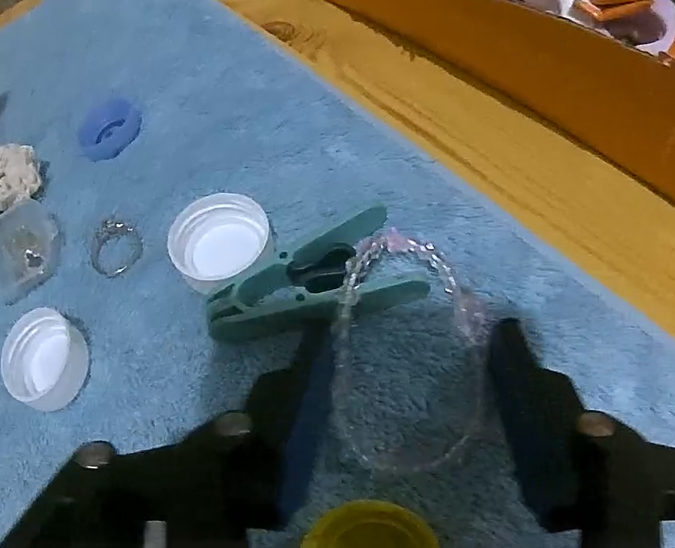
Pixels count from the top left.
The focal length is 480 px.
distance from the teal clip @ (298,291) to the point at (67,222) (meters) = 0.111
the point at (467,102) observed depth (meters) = 0.184
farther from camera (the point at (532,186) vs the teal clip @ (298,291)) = point at (532,186)
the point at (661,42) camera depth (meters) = 0.119
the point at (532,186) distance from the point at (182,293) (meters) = 0.124
